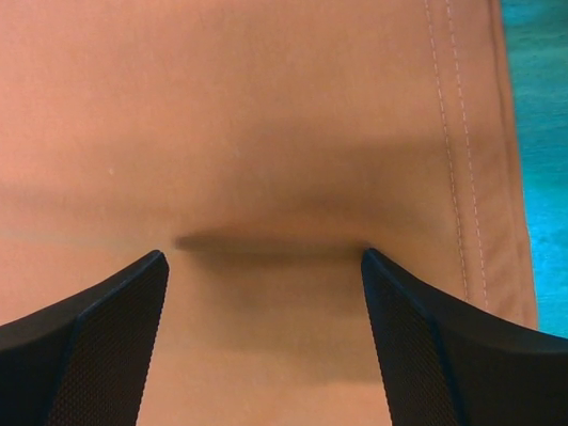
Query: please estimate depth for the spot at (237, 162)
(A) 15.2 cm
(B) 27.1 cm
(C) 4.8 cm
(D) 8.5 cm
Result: A
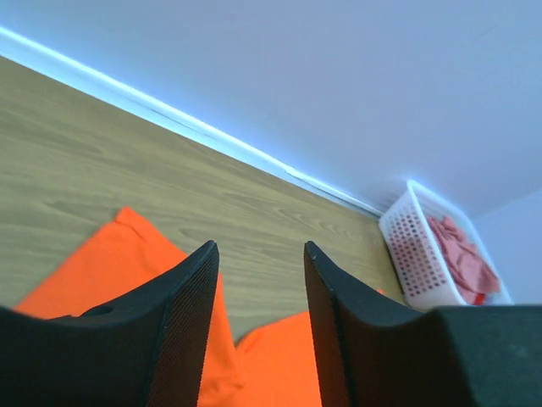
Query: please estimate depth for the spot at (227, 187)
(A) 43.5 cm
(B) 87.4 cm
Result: A
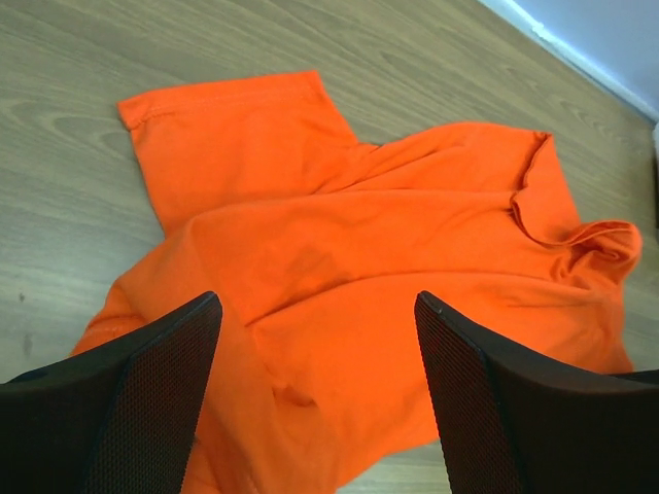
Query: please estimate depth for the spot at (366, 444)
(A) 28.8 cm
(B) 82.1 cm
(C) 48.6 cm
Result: A
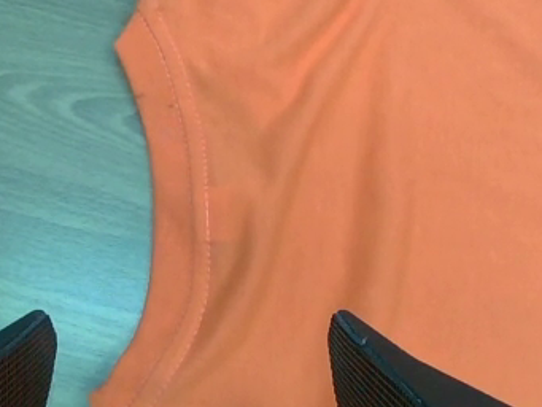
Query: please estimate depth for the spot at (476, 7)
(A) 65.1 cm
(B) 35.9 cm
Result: B
